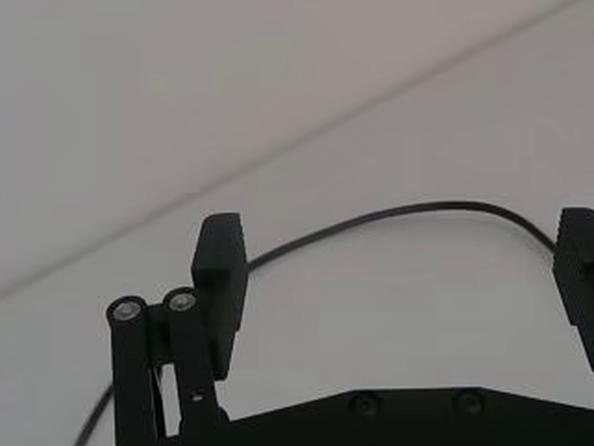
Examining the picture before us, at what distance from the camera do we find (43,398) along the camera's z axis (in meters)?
0.388

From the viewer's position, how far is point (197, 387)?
132 mm

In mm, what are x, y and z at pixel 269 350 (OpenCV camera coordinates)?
(-12, 61, 359)

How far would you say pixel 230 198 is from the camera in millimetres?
479

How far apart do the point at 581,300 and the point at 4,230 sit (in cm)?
37.4

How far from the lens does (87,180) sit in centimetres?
45.8

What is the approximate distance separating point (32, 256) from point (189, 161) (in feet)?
0.364

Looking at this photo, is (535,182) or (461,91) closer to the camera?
(535,182)

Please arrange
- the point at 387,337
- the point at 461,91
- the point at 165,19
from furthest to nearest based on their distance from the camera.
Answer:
1. the point at 461,91
2. the point at 165,19
3. the point at 387,337

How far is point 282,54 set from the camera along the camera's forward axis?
1.613 ft

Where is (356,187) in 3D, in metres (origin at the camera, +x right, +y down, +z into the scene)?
(0.037, -0.022, 0.448)

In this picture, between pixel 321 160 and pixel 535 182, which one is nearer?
pixel 535 182

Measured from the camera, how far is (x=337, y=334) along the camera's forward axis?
0.356 m

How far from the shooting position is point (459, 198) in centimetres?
40.8

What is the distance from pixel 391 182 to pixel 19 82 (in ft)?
0.717

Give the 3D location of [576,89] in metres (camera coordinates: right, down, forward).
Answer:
(0.190, -0.090, 0.473)

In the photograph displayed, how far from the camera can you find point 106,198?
0.469m

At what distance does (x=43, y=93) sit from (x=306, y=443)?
36.2cm

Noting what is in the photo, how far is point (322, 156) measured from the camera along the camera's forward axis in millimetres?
489

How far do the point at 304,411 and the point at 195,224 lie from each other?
380 mm

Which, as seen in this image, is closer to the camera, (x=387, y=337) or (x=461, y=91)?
(x=387, y=337)

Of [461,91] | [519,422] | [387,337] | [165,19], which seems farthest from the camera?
[461,91]

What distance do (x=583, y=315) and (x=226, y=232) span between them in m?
0.078
